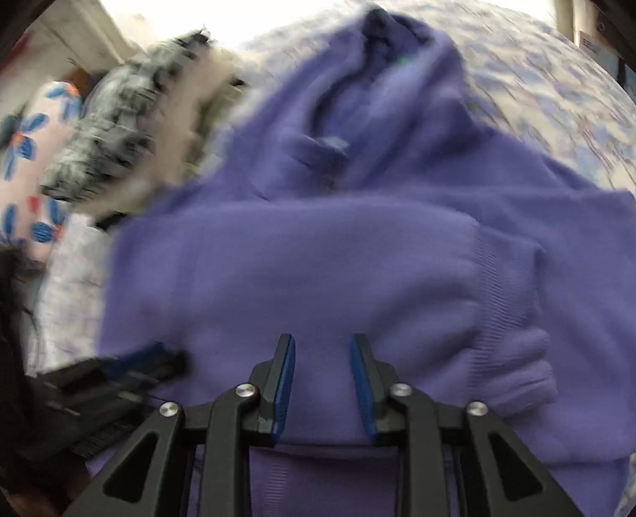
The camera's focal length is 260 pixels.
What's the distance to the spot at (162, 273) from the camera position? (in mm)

189

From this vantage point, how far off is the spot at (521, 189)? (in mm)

131

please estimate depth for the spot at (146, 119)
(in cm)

20.0

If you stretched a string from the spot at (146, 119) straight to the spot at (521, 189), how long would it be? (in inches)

13.6

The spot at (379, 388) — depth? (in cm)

7.6

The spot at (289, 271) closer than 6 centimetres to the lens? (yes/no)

No

